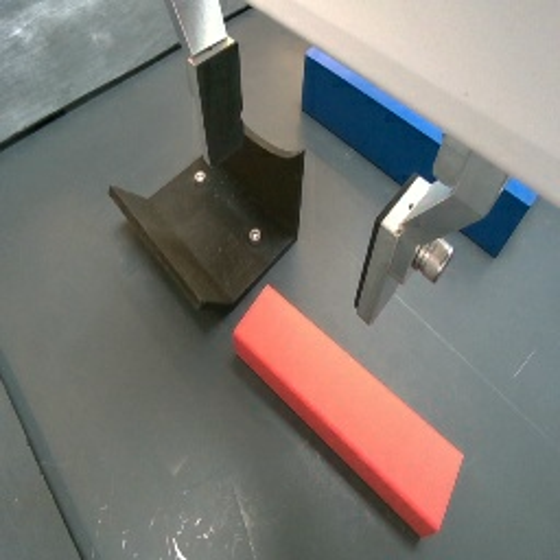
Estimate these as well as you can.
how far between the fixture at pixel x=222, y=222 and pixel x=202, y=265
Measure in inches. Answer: 1.5 inches.
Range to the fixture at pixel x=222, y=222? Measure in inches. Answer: 11.9 inches.
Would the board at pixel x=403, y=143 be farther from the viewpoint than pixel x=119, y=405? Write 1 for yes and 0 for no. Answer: 1
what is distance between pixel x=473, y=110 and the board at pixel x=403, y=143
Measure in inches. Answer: 10.7 inches.
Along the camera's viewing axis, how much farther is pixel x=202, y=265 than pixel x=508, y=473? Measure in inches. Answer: 2.3 inches.
